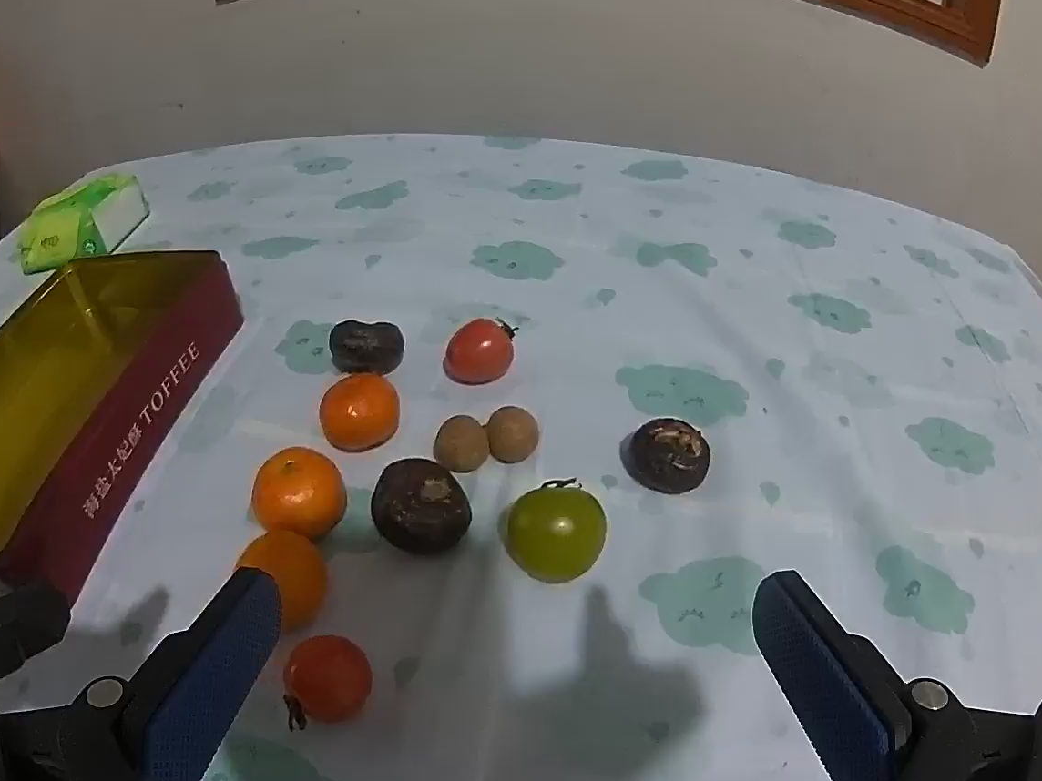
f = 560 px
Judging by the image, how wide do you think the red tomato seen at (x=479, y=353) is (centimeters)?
around 3.4 centimeters
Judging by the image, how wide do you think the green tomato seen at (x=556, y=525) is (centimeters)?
around 3.8 centimeters
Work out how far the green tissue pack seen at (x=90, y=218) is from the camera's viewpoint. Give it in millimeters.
around 394 millimeters
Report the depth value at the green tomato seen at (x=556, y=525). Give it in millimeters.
around 201 millimeters
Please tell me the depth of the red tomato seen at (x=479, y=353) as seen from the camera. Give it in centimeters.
around 28.1 centimeters
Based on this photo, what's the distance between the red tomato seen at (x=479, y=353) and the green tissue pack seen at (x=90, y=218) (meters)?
around 0.425 meters
